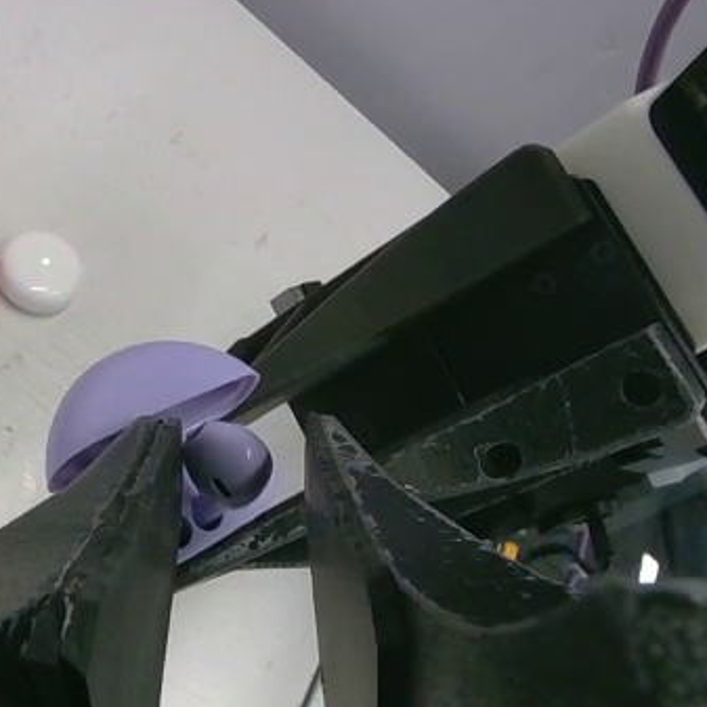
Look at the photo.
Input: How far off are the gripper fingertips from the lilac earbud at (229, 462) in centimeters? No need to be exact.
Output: 2 centimeters
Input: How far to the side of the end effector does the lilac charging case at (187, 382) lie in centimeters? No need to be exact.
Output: left 1 centimeter
